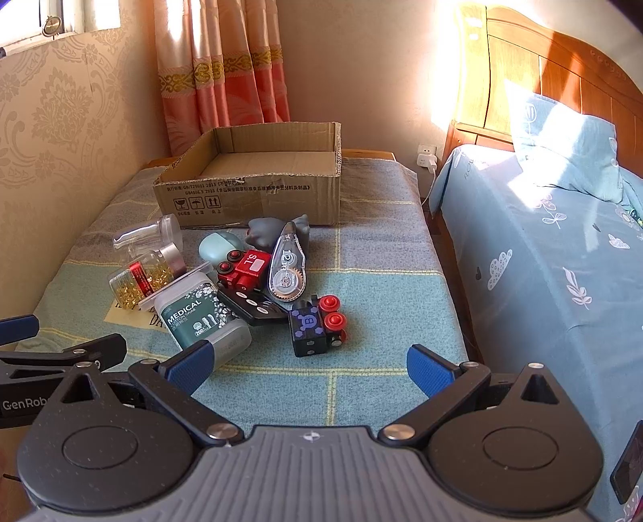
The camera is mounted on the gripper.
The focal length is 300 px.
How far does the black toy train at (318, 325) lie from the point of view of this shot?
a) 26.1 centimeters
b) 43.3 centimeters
a
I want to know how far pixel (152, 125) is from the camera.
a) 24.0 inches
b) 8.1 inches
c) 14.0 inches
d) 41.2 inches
a
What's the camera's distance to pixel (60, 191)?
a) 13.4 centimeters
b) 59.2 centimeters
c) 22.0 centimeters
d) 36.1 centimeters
d
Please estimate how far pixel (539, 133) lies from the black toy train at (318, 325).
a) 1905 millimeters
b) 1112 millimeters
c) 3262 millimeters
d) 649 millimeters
b
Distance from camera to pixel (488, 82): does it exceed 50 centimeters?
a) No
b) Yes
b
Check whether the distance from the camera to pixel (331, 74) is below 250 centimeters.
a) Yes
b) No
a
